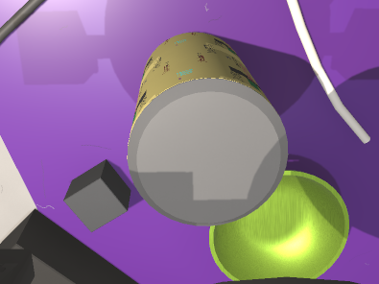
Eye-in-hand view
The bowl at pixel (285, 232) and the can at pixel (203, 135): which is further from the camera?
I'd go with the bowl.

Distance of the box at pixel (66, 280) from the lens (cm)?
The depth is 29.6 cm.

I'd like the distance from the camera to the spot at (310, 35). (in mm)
286 mm.

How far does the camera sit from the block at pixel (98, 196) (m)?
About 0.291 m from the camera.

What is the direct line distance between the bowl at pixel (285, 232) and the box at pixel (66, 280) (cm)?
~15.8 cm

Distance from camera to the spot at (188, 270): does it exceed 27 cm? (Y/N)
Y.

